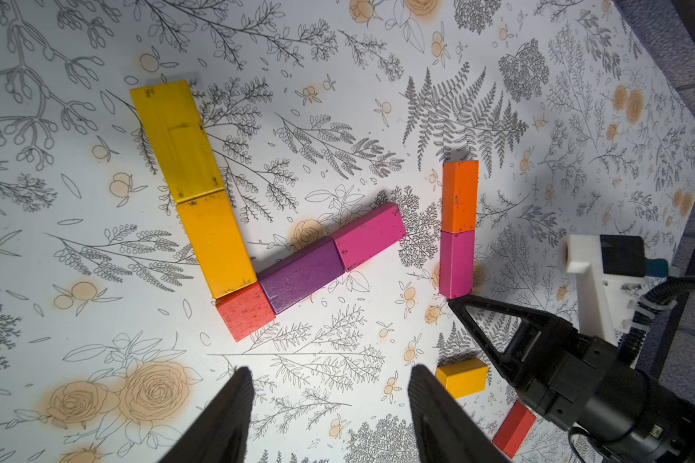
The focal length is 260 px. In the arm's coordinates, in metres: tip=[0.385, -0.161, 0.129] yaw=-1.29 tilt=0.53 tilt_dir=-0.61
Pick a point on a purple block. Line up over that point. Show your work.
Purple block: at (292, 278)
Going straight down, the gripper lands at: (271, 288)
Offset right in the image ≈ 0.015 m
Offset up in the image ≈ 0.005 m
Image right, in the arm's axes = (cos(yaw), sin(yaw)) = (cos(-1.29), sin(-1.29)) = (0.277, -0.961)
Image up, in the arm's axes = (-sin(yaw), cos(yaw)) = (0.961, 0.277)
Move = offset right × image right + offset up × image up = 0.015 × (0.277, -0.961) + 0.005 × (0.961, 0.277) = (0.009, -0.013) m
Goal = tip + move = (0.385, -0.161) + (0.009, -0.013) = (0.394, -0.174) m
Distance to move = √(0.009² + (-0.013)²) = 0.016 m
Lined up already (within 0.02 m)? 0.016 < 0.02, so yes
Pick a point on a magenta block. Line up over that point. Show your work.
Magenta block: at (374, 230)
Going straight down, the gripper lands at: (271, 288)
Offset right in the image ≈ 0.083 m
Offset up in the image ≈ 0.033 m
Image right, in the arm's axes = (cos(yaw), sin(yaw)) = (cos(-1.29), sin(-1.29)) = (0.277, -0.961)
Image up, in the arm's axes = (-sin(yaw), cos(yaw)) = (0.961, 0.277)
Move = offset right × image right + offset up × image up = 0.083 × (0.277, -0.961) + 0.033 × (0.961, 0.277) = (0.055, -0.071) m
Goal = tip + move = (0.385, -0.161) + (0.055, -0.071) = (0.440, -0.232) m
Distance to move = √(0.055² + (-0.071)²) = 0.090 m
Lined up already (within 0.02 m)? 0.090 ≥ 0.02, so no
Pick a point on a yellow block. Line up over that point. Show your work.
Yellow block: at (207, 214)
Going straight down, the gripper lands at: (271, 288)
Offset right in the image ≈ -0.037 m
Offset up in the image ≈ 0.050 m
Image right, in the arm's axes = (cos(yaw), sin(yaw)) = (cos(-1.29), sin(-1.29)) = (0.277, -0.961)
Image up, in the arm's axes = (-sin(yaw), cos(yaw)) = (0.961, 0.277)
Move = offset right × image right + offset up × image up = -0.037 × (0.277, -0.961) + 0.050 × (0.961, 0.277) = (0.038, 0.049) m
Goal = tip + move = (0.385, -0.161) + (0.038, 0.049) = (0.423, -0.112) m
Distance to move = √(0.038² + 0.049²) = 0.062 m
Lined up already (within 0.02 m)? 0.062 ≥ 0.02, so no
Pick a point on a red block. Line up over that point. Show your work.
Red block: at (513, 431)
Going straight down, the gripper lands at: (271, 288)
Offset right in the image ≈ 0.300 m
Offset up in the image ≈ -0.222 m
Image right, in the arm's axes = (cos(yaw), sin(yaw)) = (cos(-1.29), sin(-1.29)) = (0.277, -0.961)
Image up, in the arm's axes = (-sin(yaw), cos(yaw)) = (0.961, 0.277)
Move = offset right × image right + offset up × image up = 0.300 × (0.277, -0.961) + (-0.222) × (0.961, 0.277) = (-0.130, -0.350) m
Goal = tip + move = (0.385, -0.161) + (-0.130, -0.350) = (0.255, -0.511) m
Distance to move = √((-0.130)² + (-0.350)²) = 0.373 m
Lined up already (within 0.02 m)? 0.373 ≥ 0.02, so no
